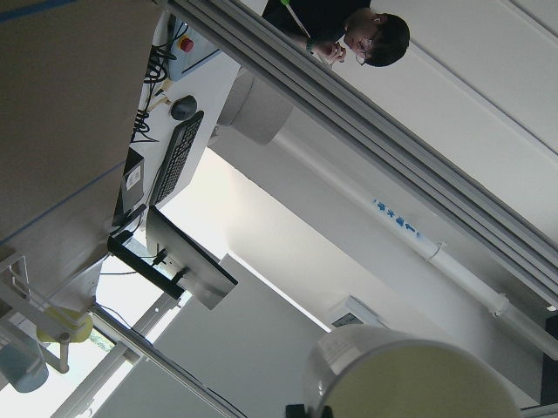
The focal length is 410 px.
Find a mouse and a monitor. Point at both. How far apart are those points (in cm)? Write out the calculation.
Mouse: at (183, 109), depth ≈ 113.9 cm
Monitor: at (194, 270), depth ≈ 120.1 cm
Offset in the image plane ≈ 46.3 cm
Depth offset = 120.1 − 113.9 = 6.2 cm
Total distance = √(offset in the image plane² + depth offset²) = √(46.3² + 6.2²) = 46.7 cm
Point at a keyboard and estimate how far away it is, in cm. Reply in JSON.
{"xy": [185, 132], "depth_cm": 130.1}
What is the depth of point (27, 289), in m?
0.82
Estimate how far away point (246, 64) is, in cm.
53.9
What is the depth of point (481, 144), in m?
2.41
